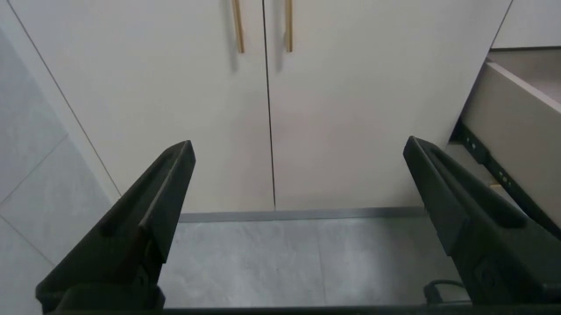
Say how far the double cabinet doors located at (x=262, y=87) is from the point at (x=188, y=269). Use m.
0.573m
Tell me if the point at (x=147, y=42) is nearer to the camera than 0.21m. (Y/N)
N
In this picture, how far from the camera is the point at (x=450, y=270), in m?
Maybe 0.807m.
